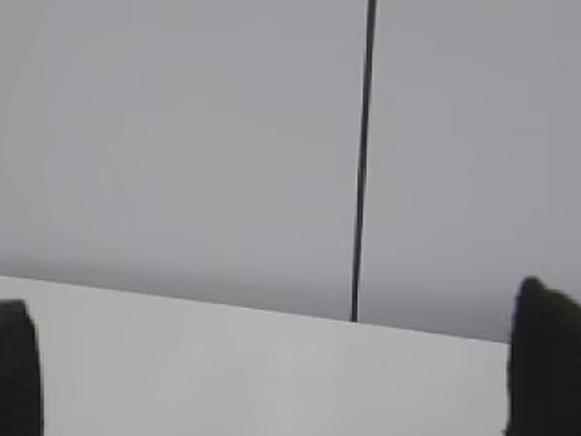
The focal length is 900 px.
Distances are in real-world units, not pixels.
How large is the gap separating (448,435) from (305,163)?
166mm

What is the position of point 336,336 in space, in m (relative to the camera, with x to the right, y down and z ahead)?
(0.027, 0.069, 0.531)

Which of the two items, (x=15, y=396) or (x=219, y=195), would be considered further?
(x=219, y=195)

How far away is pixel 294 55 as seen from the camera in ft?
1.58

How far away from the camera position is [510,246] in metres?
0.53

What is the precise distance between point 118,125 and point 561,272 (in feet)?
0.89

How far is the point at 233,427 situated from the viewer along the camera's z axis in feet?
1.54

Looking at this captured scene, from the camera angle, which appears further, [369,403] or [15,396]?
[369,403]

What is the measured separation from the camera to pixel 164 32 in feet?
1.59

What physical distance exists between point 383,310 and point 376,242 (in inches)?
1.97

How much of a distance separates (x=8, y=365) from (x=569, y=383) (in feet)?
0.21

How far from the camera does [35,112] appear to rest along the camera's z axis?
20.65 inches

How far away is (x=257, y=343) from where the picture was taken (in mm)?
525

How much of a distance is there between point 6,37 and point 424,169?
24.7 cm

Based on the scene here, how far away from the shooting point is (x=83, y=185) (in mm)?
547

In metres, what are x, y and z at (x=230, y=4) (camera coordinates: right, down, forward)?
(-0.032, -0.113, 0.470)

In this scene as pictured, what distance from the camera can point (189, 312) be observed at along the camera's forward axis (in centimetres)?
54.7

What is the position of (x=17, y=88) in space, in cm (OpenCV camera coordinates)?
(-15.8, -7.5, 51.7)

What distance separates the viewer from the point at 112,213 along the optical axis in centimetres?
55.5
